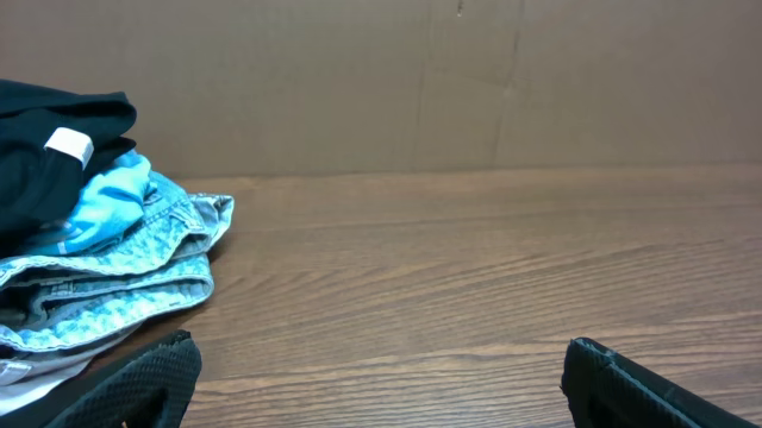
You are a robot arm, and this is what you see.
Query: If you faced the camera, which of your ears, left or right, would be nearer to the dark fabric at <43, 182>?
Result: Right
Query: Measuring x from the photo's centre, increasing to the left, is the dark fabric at <43, 182>'s horizontal error positive or negative?
Result: Positive
